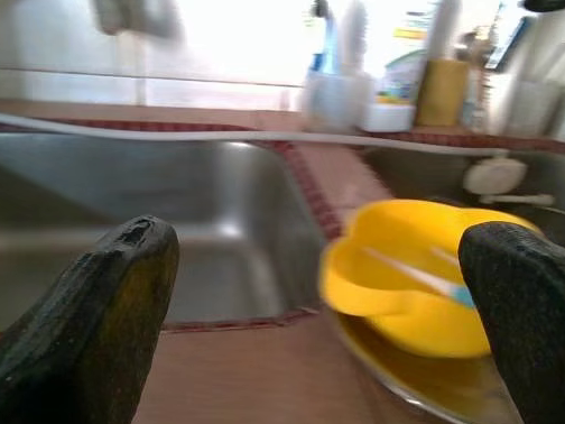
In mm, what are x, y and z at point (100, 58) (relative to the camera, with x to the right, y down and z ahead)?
(-229, -192, 562)

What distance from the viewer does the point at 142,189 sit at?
559 mm

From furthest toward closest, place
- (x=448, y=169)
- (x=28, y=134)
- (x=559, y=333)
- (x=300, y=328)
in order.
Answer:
(x=448, y=169) → (x=28, y=134) → (x=300, y=328) → (x=559, y=333)

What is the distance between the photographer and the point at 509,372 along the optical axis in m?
0.084

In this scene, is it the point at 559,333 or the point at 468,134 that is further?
the point at 468,134

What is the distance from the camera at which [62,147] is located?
0.516 meters

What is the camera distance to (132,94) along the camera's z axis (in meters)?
0.591

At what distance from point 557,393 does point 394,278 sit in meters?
0.179

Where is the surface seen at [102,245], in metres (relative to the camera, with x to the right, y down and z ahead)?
(-0.032, 0.006, 0.081)

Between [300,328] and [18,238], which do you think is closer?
[300,328]

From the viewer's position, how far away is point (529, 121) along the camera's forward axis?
0.654 m

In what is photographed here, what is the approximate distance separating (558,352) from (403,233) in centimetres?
23.3

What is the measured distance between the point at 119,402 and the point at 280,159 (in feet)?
1.482

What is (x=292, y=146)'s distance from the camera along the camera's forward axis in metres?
0.531

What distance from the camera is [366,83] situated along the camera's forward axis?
556 millimetres

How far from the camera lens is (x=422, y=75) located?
623 mm

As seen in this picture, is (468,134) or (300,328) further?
(468,134)

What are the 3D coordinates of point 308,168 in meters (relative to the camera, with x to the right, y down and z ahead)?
(0.029, -0.046, 0.482)

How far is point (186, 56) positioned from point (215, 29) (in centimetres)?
5.1

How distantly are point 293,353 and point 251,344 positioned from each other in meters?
0.024

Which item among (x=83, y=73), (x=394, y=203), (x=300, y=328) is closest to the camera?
(x=300, y=328)

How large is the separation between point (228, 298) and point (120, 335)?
1.526 feet

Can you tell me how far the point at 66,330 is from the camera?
6.1 centimetres
